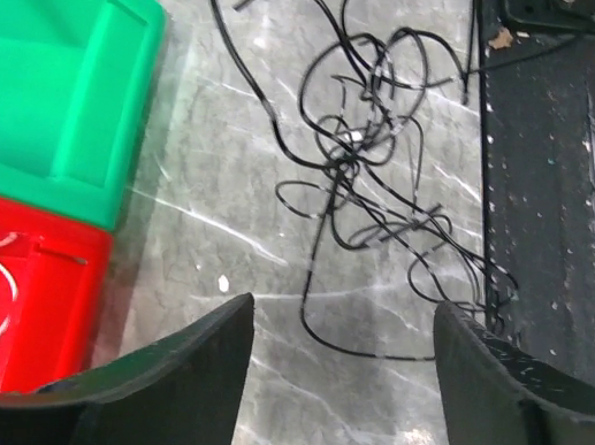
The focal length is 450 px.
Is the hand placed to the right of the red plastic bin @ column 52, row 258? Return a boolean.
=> true
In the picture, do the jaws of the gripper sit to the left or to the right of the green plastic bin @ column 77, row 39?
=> right
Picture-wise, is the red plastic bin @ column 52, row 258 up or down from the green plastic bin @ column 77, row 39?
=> down
